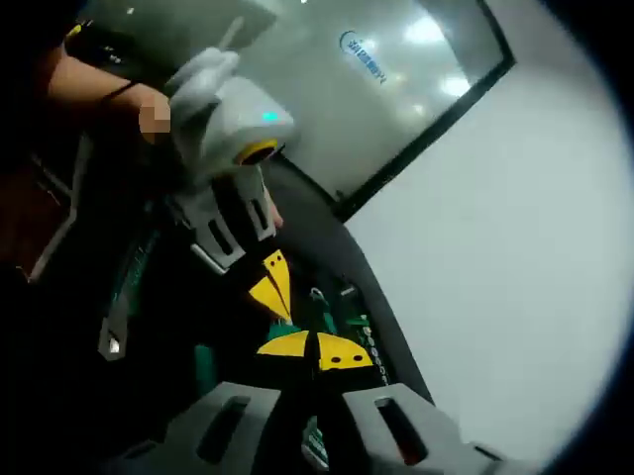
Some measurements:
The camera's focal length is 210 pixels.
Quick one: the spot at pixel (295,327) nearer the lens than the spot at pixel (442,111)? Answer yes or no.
Yes.

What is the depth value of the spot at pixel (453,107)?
67.1 centimeters or so.

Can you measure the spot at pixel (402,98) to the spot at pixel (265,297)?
Straight line: 85.8 centimeters.

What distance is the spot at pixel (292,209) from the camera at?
Close to 49.9 centimeters.

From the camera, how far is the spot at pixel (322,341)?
Looks like 9.4 centimeters.

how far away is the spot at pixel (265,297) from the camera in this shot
14.9 centimeters.

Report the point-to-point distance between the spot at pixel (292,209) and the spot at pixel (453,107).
88.9 centimeters

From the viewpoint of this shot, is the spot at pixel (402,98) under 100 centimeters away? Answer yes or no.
Yes.

